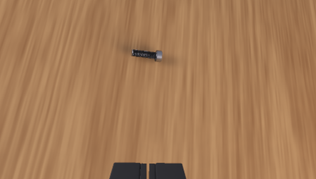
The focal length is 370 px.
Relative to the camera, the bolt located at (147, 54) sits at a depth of 38.5 cm.
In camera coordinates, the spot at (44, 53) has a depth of 36.5 cm.
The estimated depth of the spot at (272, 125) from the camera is 39.7 cm.
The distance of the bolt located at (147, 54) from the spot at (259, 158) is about 15.2 cm.
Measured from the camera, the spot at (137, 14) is 41.5 cm away.
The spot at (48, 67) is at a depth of 36.0 cm.
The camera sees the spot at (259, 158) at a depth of 37.6 cm.
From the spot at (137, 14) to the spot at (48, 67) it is 11.8 cm.
